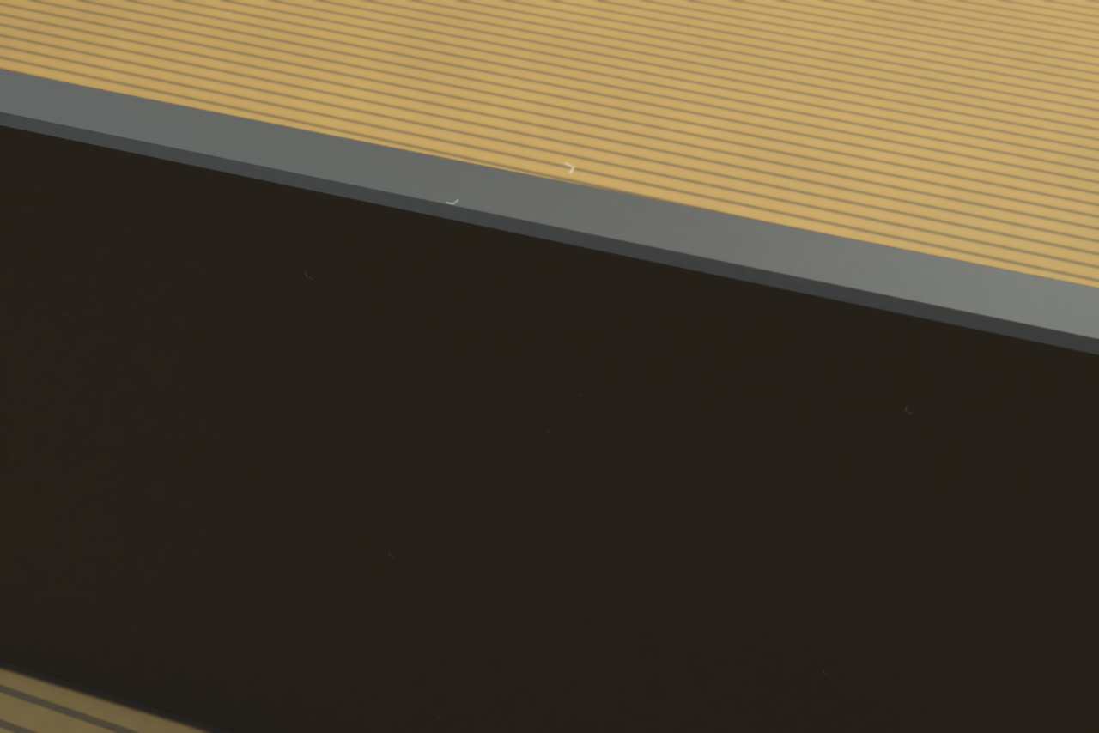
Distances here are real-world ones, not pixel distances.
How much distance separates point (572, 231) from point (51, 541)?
15.5cm

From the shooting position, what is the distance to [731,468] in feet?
0.502

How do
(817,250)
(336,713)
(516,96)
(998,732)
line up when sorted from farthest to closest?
(516,96), (336,713), (998,732), (817,250)

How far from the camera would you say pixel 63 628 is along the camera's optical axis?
28.6cm

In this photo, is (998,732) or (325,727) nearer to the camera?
(998,732)

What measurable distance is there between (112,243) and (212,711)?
176 mm

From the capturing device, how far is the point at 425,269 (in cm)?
14.0

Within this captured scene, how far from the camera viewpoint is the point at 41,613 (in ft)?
0.924

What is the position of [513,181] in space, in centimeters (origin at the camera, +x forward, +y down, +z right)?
(13.4, -1.9, -0.4)

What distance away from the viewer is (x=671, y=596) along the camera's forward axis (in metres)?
0.184

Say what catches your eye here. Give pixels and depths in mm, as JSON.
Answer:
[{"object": "laptop", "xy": [519, 449], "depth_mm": 164}]

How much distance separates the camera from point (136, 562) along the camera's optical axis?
239 mm

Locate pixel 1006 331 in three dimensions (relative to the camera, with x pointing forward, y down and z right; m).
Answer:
(0.121, -0.003, 0.042)

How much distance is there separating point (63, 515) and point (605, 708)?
0.100 meters

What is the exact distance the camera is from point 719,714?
21.2cm

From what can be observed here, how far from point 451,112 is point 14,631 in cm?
30.1

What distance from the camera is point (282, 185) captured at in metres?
0.136

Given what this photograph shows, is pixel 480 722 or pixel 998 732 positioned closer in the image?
pixel 998 732
